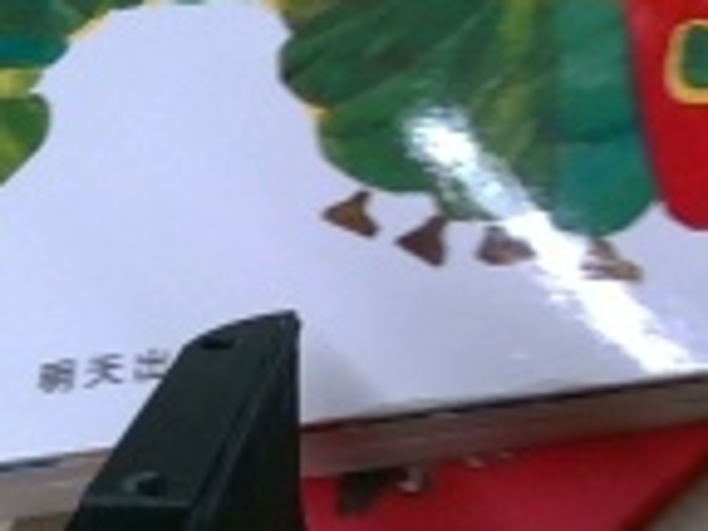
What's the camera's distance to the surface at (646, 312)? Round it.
Around 11 centimetres.
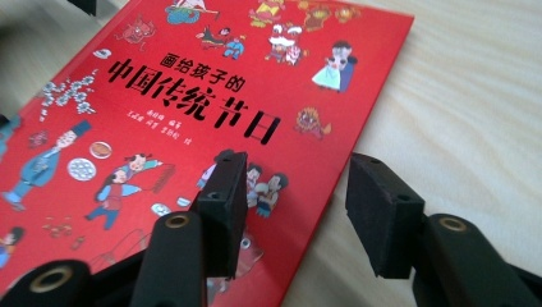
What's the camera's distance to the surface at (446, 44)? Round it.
Around 14 centimetres.
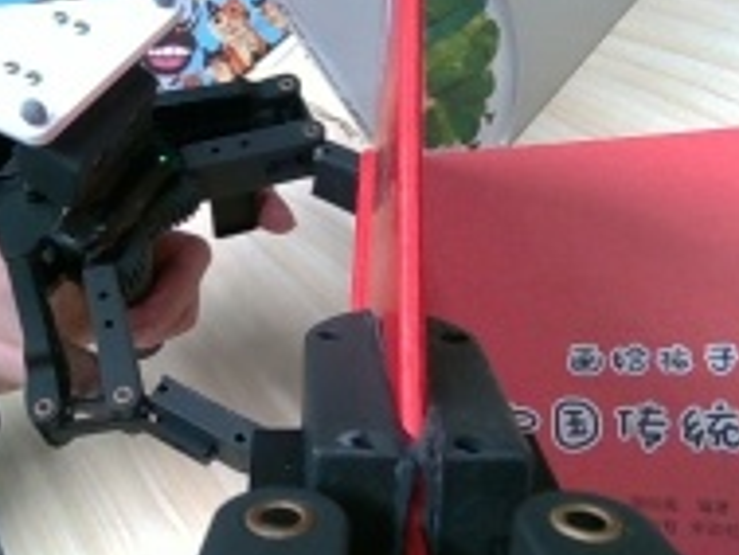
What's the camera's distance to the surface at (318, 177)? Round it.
Around 29 centimetres.
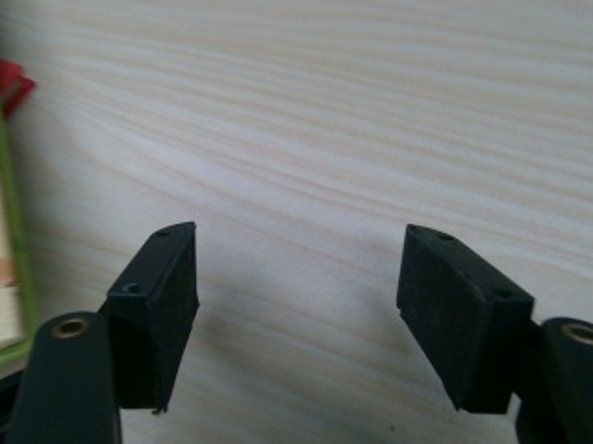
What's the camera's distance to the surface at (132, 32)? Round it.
Around 17 centimetres.
